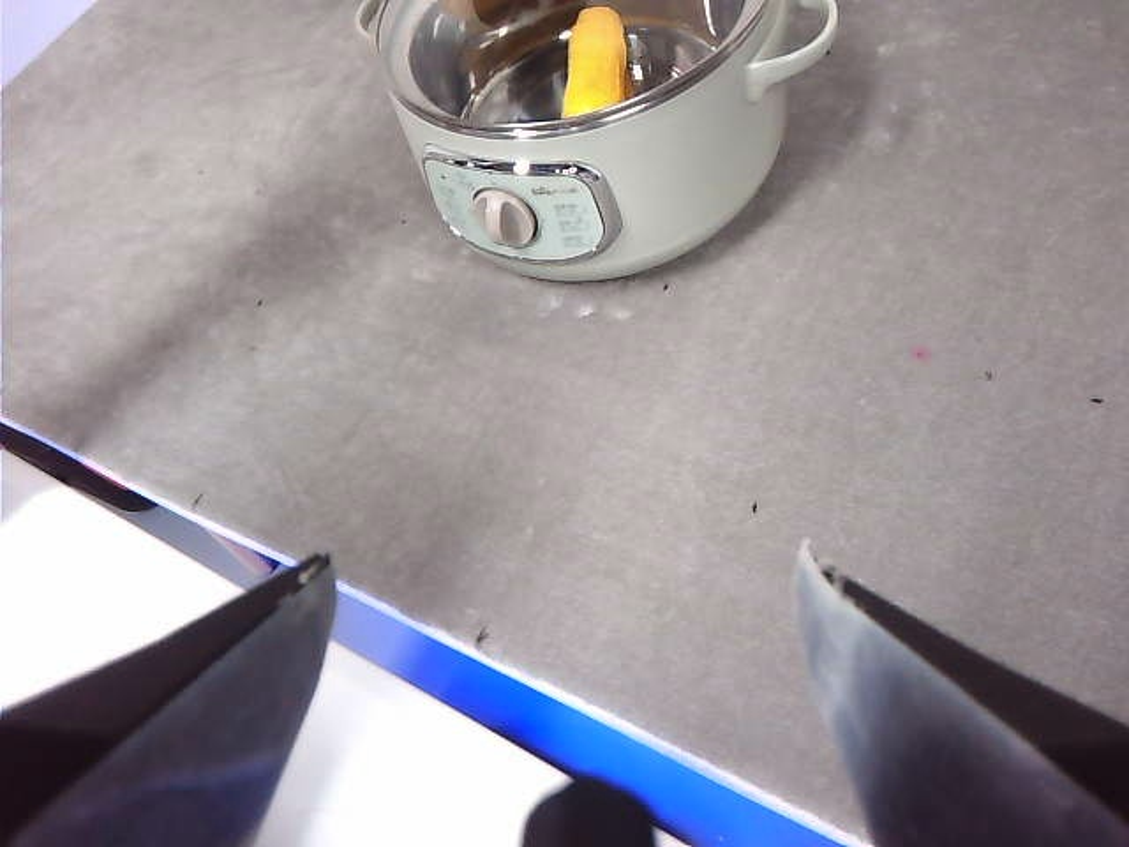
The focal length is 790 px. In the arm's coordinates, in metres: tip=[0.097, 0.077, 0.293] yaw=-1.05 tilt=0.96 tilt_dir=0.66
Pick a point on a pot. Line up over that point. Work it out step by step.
Pot: at (605, 193)
Where the gripper would land: (696, 828)
Error right in the image ≈ -0.020 m
Error up in the image ≈ 0.301 m
Image right, in the arm's axes = (cos(yaw), sin(yaw)) = (cos(-1.05), sin(-1.05)) = (0.498, -0.867)
Image up, in the arm's axes = (-sin(yaw), cos(yaw)) = (0.867, 0.498)
Move = error right · image right + error up · image up = -0.020 · (0.498, -0.867) + 0.301 · (0.867, 0.498) = (0.251, 0.167) m
Target = tip + move = (0.097, 0.077) + (0.251, 0.167) = (0.348, 0.244) m
Distance to move = √(0.251² + 0.167²) = 0.301 m
Lined up before the move (within 0.02 m)? 0.301 ≥ 0.02, so no
